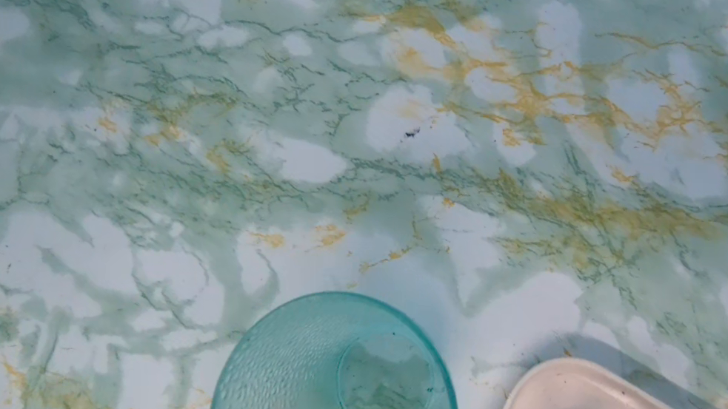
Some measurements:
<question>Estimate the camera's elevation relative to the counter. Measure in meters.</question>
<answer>approximately 0.274 m</answer>
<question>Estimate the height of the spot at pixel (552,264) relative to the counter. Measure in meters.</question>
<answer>approximately 0.000 m</answer>
